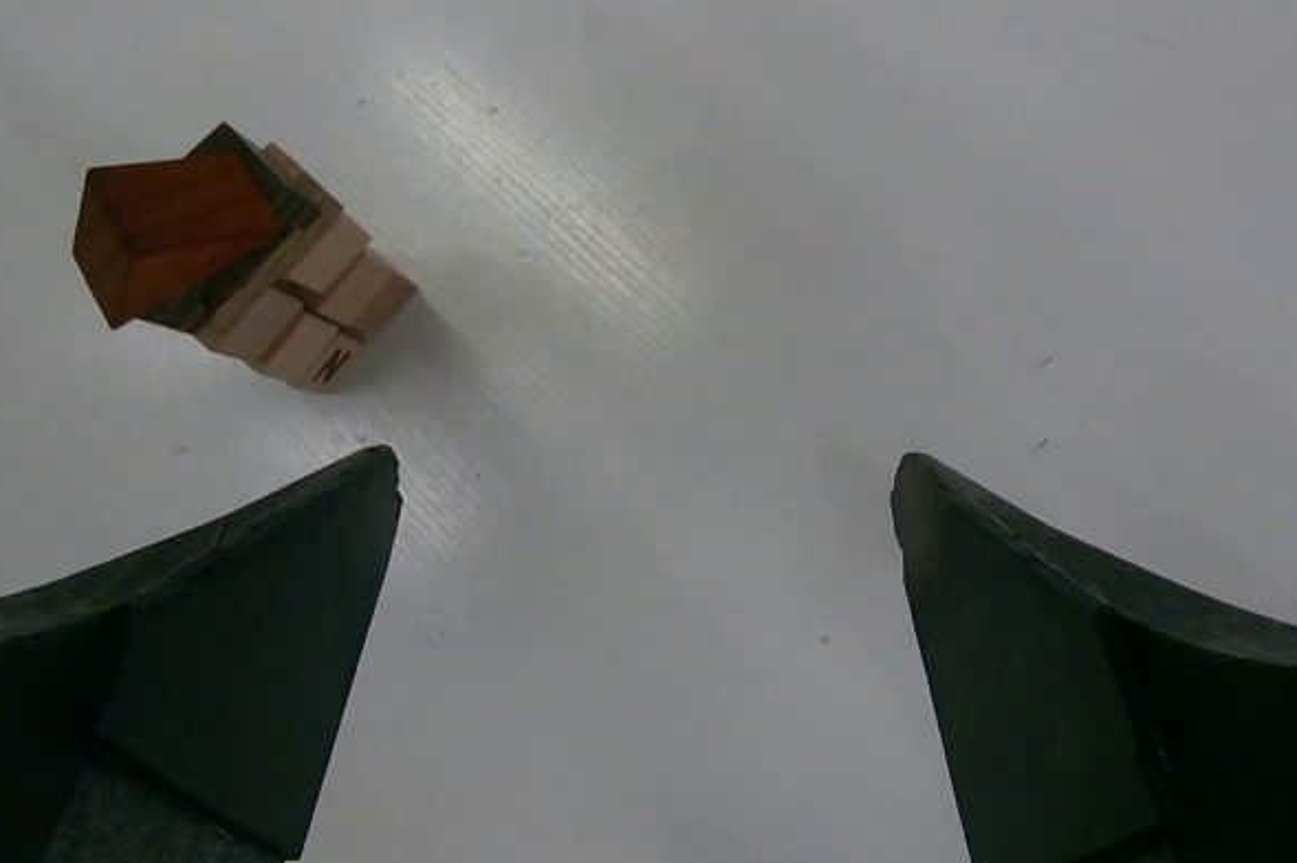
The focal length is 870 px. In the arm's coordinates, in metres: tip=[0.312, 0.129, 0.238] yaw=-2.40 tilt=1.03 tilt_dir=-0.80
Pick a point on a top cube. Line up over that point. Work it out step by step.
Top cube: pixel (168, 232)
Where the gripper would land: (694, 485)
Error right in the picture ≈ -0.145 m
Error up in the picture ≈ 0.071 m
Picture right, in the arm's axes = (cos(yaw), sin(yaw)) = (cos(-2.40), sin(-2.40)) = (-0.737, -0.675)
Picture up, in the arm's axes = (-sin(yaw), cos(yaw)) = (0.675, -0.737)
Move = error right × picture right + error up × picture up = -0.145 × (-0.737, -0.675) + 0.071 × (0.675, -0.737) = (0.155, 0.046) m
Goal = tip + move = (0.312, 0.129) + (0.155, 0.046) = (0.467, 0.175) m
Length of the move = √(0.155² + 0.046²) = 0.162 m
Lined up to begin with (within 0.02 m)? 0.162 ≥ 0.02, so no
